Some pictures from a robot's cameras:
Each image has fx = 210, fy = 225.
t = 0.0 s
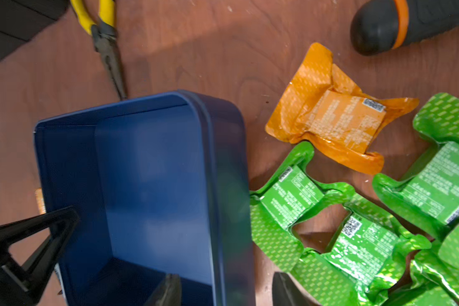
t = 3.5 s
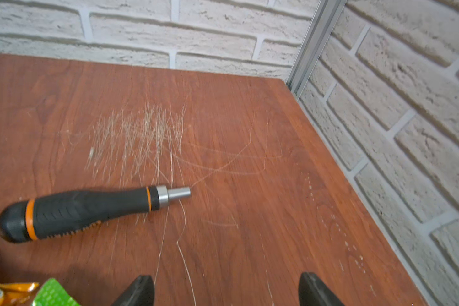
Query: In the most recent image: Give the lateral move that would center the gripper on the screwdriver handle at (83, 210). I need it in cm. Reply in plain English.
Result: Estimate: 12.2 cm to the left.
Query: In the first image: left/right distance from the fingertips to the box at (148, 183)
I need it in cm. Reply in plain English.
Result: Just about 9.0 cm to the left.
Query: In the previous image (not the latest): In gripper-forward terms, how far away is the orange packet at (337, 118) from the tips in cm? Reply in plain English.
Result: 8.9 cm more.
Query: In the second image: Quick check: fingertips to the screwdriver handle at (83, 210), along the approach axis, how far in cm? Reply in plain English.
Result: 7.8 cm.
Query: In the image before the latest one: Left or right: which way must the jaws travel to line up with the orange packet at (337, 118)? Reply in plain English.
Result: Should be right.
